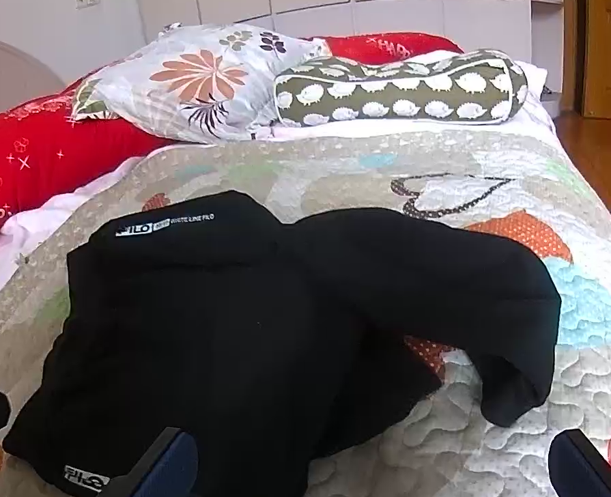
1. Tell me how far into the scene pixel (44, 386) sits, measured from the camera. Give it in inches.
11.1in.
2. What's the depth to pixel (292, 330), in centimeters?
22.4cm.
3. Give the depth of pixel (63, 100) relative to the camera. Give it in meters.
0.789m.
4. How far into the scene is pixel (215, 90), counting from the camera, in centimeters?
75.4cm.
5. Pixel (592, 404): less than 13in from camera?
Yes.
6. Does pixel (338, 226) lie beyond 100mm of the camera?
Yes.
